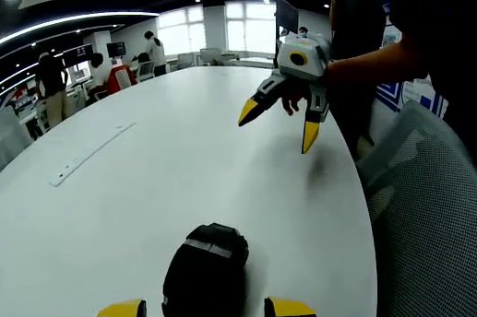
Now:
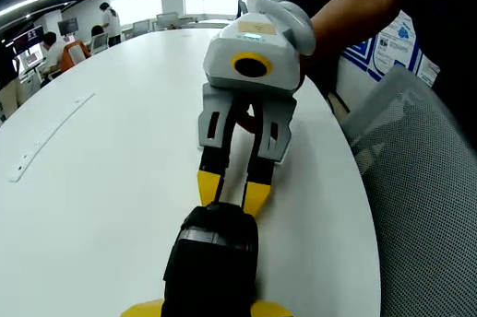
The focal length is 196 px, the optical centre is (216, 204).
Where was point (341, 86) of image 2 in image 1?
[373, 128]
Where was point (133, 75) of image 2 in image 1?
[174, 108]
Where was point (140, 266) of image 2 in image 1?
[155, 269]
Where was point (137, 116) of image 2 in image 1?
[174, 147]
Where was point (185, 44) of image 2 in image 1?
[225, 82]
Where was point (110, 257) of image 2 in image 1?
[131, 258]
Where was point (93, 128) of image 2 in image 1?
[134, 152]
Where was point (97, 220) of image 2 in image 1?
[126, 228]
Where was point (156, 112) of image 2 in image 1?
[190, 145]
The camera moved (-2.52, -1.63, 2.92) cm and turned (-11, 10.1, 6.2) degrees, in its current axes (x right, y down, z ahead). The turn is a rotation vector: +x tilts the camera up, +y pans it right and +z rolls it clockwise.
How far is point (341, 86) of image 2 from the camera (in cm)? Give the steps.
Match in image 1: (373, 128)
Lens distortion: too large to triangulate
Estimated depth ≈ 151.1 cm
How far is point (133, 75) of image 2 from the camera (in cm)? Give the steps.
Match in image 1: (174, 108)
Lens distortion: too large to triangulate
Estimated depth ≈ 43.7 cm
